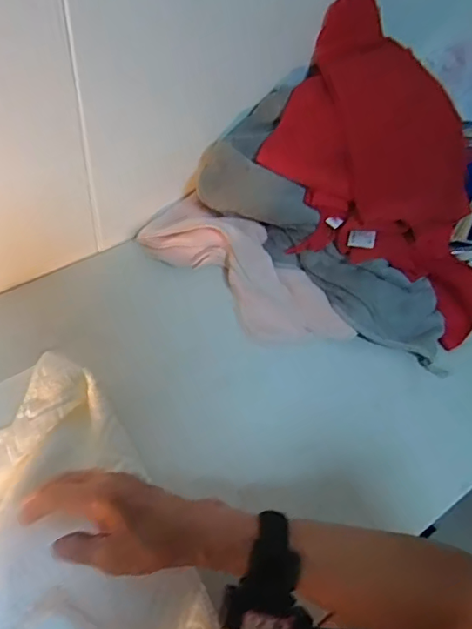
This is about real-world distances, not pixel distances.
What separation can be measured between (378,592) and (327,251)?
385 mm

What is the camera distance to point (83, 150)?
0.57 metres

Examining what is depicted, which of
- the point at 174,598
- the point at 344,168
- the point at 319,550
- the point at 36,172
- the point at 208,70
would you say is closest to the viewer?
the point at 319,550

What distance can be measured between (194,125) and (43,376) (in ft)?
1.65

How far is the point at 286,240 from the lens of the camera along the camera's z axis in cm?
66.6

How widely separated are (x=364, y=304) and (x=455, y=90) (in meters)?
0.44

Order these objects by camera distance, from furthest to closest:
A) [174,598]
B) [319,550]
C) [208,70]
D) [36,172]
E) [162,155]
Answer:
[162,155], [208,70], [36,172], [174,598], [319,550]

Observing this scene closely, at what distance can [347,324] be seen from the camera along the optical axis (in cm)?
64.3

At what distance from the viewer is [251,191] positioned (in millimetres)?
645

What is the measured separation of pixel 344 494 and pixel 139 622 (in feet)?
0.74

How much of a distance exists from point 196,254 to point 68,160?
0.650ft

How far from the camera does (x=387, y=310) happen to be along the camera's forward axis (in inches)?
25.30

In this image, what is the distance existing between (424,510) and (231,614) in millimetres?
255

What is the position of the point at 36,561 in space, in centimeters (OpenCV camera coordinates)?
(-17.4, 21.5, 43.7)

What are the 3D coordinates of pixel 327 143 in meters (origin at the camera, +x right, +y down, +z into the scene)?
(0.104, -0.197, 0.601)

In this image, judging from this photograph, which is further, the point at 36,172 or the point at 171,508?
the point at 36,172

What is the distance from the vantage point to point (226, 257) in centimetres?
67.4

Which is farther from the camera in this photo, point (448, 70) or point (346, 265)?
point (448, 70)

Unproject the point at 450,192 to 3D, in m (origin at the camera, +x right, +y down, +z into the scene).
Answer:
(0.264, -0.151, 0.654)

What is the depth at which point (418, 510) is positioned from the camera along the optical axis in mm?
558

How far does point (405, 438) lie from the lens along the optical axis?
583 mm

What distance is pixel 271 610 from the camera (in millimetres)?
400
